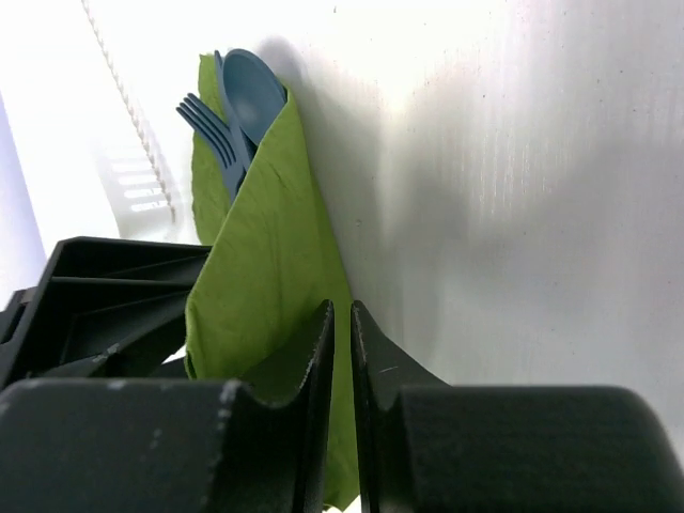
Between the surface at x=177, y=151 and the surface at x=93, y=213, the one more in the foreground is the surface at x=177, y=151.
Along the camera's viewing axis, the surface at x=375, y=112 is 0.151m out.
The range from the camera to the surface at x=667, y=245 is 0.099m.
